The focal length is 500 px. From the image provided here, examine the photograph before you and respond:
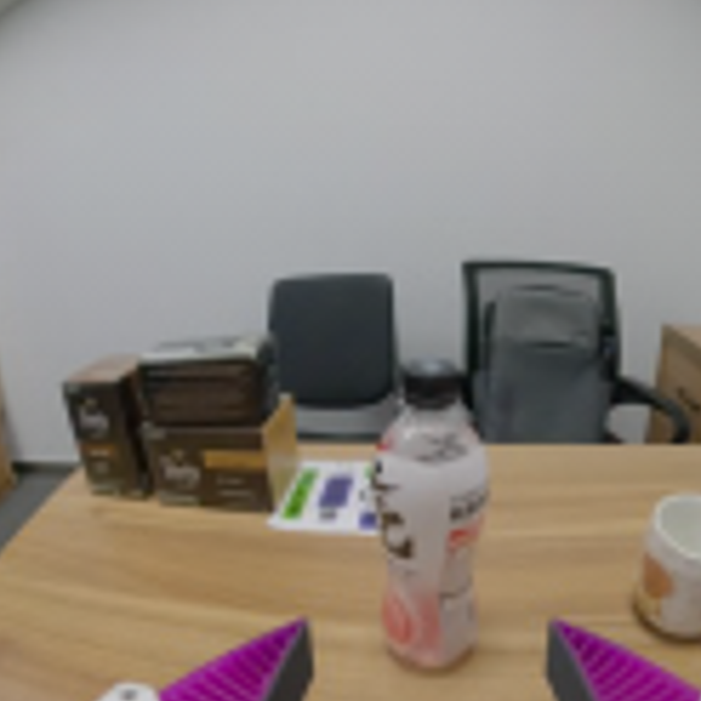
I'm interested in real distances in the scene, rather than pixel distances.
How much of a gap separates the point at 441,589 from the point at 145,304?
70.35 inches

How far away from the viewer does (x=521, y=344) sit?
1.109m

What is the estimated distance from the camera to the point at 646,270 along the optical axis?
1515 millimetres

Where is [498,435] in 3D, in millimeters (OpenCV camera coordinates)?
(338, 192, 1098)

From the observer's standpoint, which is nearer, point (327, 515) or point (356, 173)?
point (327, 515)

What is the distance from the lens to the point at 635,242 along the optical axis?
1497 mm

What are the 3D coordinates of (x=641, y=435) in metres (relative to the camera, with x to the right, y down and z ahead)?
(1.092, 0.293, 1.639)

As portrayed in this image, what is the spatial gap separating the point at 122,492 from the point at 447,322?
4.318 feet

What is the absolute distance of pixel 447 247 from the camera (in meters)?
1.610

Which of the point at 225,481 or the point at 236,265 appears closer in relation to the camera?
the point at 225,481

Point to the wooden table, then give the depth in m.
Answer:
(139,606), 0.365 m

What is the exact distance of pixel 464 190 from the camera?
1549mm

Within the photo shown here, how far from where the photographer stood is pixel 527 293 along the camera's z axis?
112.6cm

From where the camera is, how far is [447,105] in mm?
1480

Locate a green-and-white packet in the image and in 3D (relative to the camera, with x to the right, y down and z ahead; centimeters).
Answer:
[327,498], at (-2.7, 15.5, 51.5)

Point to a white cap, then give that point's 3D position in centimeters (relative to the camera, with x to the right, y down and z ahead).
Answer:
(698, 561), at (22.3, 13.0, 24.4)

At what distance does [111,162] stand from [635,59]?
1919 millimetres

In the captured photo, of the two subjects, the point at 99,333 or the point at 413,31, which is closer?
the point at 413,31

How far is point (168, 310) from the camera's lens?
70.72 inches

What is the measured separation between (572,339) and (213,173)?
1.291 meters
